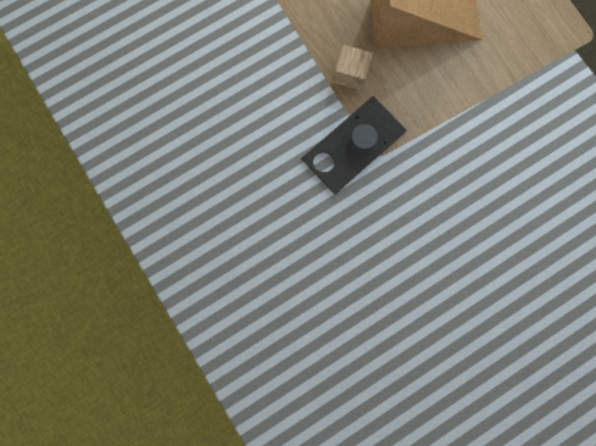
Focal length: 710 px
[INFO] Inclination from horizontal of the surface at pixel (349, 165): 0 degrees
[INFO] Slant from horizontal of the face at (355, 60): 0 degrees
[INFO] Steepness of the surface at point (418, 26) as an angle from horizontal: 90 degrees
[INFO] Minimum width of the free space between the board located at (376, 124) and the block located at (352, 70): 0.7 in
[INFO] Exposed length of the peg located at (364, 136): 1.2 in
